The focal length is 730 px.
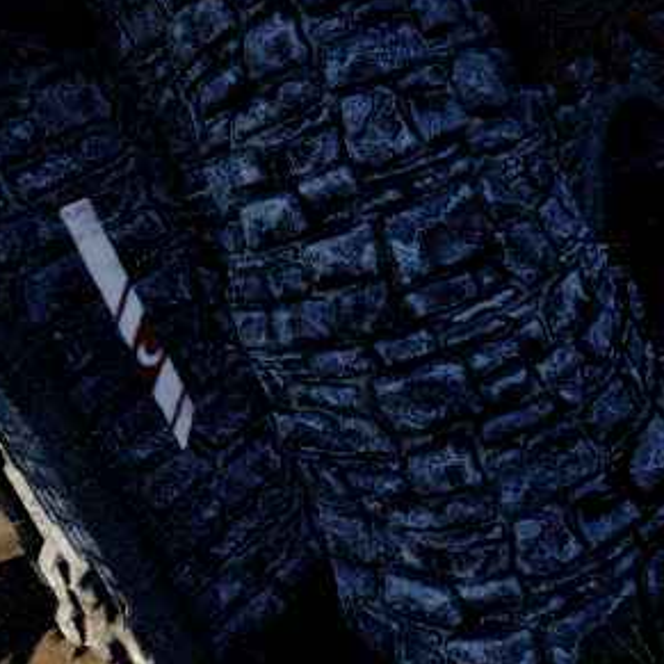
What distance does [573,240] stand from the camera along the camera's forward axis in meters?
7.03

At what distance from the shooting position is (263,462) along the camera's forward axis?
9.89 m

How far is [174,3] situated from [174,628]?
6784 millimetres

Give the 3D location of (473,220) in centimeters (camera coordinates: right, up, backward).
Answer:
(124, 98, -620)

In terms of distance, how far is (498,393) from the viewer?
21.4ft

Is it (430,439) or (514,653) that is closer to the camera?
(430,439)

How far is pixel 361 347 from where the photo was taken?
22.1 feet

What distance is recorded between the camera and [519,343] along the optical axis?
6522 mm

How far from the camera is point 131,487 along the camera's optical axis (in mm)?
8762

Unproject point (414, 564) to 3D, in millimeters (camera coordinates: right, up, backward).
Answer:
(855, -2273, -7660)

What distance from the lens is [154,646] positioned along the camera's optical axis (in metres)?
9.05

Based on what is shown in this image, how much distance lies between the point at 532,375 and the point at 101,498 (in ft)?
15.7

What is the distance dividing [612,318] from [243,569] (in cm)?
553

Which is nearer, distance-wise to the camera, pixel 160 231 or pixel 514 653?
pixel 514 653

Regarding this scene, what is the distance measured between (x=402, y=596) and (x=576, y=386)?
2898 millimetres

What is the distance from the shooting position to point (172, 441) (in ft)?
29.8

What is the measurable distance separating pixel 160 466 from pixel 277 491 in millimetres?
1738

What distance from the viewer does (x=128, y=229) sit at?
8672 millimetres

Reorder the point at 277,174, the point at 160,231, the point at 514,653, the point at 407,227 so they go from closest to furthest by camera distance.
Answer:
the point at 407,227, the point at 277,174, the point at 514,653, the point at 160,231

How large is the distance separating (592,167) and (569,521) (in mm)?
4448

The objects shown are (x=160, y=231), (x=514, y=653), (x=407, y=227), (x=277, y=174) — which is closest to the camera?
(x=407, y=227)

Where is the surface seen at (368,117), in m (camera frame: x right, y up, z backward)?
(0.32, 1.84, -6.03)

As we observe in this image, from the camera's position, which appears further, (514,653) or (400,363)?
(514,653)
